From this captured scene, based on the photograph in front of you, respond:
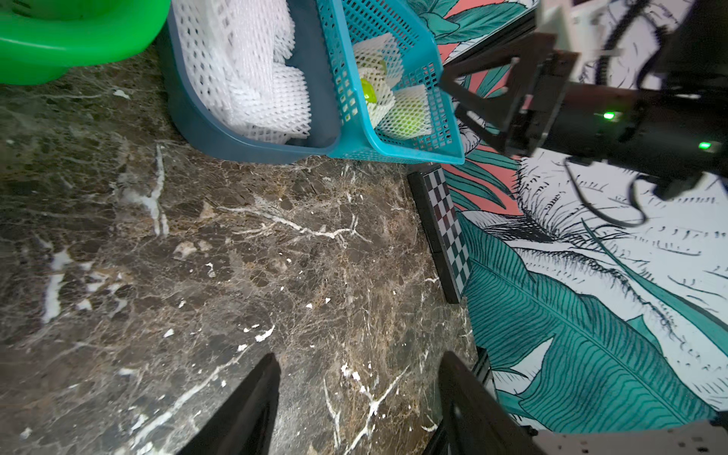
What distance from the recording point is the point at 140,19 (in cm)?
12.9

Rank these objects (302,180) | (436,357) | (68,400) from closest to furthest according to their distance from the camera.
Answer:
(68,400) → (302,180) → (436,357)

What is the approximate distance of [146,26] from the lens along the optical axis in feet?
0.43

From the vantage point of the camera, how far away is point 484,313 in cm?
69.5

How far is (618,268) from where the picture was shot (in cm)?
52.6

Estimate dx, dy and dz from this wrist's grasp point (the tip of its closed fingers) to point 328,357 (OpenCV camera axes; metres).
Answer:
(-0.034, 0.098, 0.201)

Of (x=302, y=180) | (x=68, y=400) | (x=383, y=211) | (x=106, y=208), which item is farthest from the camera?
(x=383, y=211)

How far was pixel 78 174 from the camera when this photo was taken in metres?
0.17

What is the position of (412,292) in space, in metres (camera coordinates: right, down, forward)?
(0.100, 0.123, 0.466)

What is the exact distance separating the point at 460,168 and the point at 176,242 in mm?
698

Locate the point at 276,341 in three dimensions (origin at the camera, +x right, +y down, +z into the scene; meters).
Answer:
(-0.080, 0.112, 0.253)

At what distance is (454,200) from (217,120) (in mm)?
672

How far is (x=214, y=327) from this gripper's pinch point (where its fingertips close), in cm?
17.2

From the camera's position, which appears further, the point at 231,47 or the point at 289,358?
the point at 289,358

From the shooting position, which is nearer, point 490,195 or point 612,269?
point 612,269

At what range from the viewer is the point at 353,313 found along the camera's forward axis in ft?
1.12

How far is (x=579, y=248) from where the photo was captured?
0.56 meters

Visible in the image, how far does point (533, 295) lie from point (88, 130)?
2.610 feet

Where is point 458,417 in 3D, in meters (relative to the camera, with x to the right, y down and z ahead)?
(0.032, 0.058, 0.080)

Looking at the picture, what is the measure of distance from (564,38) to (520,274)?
1.773 feet

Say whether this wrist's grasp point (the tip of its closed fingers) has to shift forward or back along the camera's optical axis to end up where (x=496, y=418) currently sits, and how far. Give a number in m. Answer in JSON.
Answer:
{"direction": "back", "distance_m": 0.032}

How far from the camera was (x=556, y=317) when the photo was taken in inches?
23.46

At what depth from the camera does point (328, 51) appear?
295 mm

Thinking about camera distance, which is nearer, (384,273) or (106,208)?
(106,208)

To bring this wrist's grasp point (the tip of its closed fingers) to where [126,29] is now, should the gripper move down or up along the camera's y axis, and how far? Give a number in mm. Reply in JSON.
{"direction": "up", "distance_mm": 138}

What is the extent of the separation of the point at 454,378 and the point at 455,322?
22.06 inches

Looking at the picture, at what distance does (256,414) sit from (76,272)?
6.79 inches
